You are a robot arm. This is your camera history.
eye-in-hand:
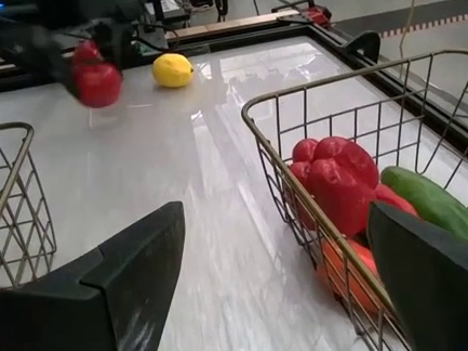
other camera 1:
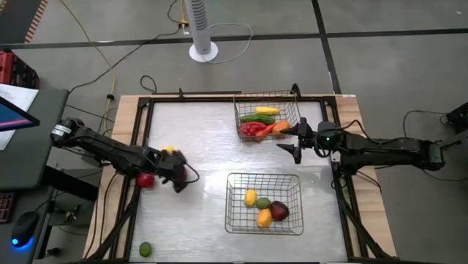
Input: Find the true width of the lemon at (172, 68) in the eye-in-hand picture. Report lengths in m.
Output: 0.063
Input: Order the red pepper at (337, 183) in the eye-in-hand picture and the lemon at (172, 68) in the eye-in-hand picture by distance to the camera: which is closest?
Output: red pepper
